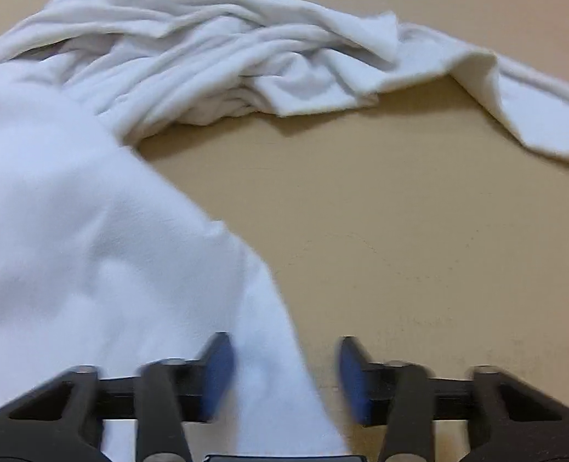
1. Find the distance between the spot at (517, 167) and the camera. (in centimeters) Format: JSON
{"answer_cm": 21.0}
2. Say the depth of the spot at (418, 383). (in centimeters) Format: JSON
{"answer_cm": 8.6}
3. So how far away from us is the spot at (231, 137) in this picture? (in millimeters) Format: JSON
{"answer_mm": 234}
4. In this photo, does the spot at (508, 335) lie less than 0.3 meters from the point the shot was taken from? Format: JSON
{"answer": true}
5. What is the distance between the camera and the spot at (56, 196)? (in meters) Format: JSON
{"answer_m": 0.157}
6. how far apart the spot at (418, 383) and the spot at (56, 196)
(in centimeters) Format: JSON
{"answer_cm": 15.5}
